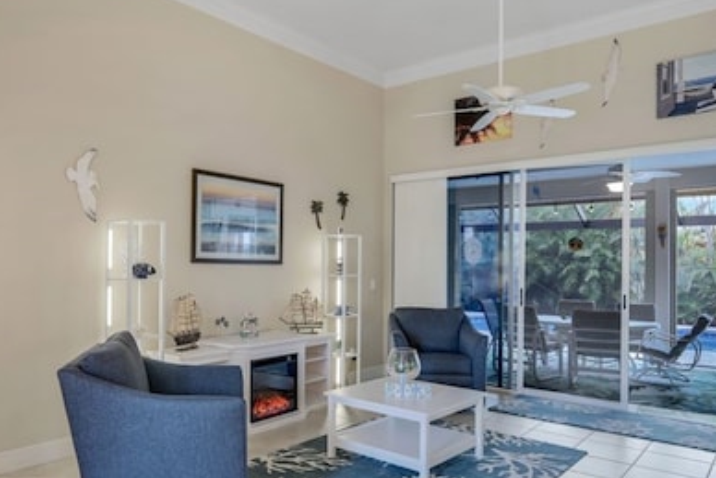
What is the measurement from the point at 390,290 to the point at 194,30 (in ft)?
11.9

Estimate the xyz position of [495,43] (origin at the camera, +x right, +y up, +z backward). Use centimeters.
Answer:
(145, 205, -600)

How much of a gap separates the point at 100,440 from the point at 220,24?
3.83 m

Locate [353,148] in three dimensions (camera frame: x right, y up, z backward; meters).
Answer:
(-0.06, 1.05, -6.53)

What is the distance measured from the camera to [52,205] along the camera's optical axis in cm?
377

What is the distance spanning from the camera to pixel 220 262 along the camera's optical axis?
193 inches

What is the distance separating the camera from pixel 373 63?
6.63 m

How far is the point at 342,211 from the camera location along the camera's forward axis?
6.31 metres

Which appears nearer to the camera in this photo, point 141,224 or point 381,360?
point 141,224

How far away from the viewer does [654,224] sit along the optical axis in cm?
832

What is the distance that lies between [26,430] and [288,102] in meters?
3.77

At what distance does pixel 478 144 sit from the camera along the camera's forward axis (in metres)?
6.19

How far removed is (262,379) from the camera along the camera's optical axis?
4554mm

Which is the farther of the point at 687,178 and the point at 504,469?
the point at 687,178

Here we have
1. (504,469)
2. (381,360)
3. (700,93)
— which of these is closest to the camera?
(504,469)

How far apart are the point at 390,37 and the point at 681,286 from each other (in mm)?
5615

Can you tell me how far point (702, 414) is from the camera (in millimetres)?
5031

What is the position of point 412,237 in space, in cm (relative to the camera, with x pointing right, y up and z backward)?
(65, 1, -666)

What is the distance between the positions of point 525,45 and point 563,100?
2.35 feet

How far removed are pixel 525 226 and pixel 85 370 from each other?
4.60 m

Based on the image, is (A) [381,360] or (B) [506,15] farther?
(A) [381,360]

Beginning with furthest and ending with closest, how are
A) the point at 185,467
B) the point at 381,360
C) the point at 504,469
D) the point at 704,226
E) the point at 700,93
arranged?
1. the point at 704,226
2. the point at 381,360
3. the point at 700,93
4. the point at 504,469
5. the point at 185,467

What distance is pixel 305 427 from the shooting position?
4.53 meters
